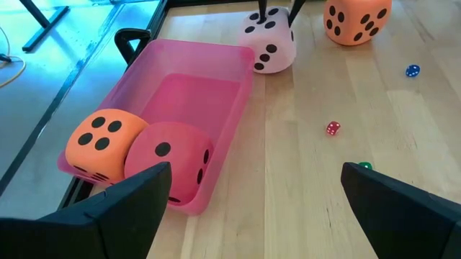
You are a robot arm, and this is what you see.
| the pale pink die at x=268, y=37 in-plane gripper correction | right 0.041 m, up 0.071 m |
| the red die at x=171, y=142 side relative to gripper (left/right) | left |
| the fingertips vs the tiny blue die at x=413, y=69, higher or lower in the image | lower |
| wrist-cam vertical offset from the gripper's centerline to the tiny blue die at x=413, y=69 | up 0.024 m |
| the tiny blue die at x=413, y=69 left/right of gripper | right |
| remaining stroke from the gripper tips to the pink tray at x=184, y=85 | 0.335 m |
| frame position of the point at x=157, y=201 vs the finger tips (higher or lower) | lower |
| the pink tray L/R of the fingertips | left |
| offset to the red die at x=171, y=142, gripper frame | left 0.075 m, down 0.039 m, forward 0.132 m |
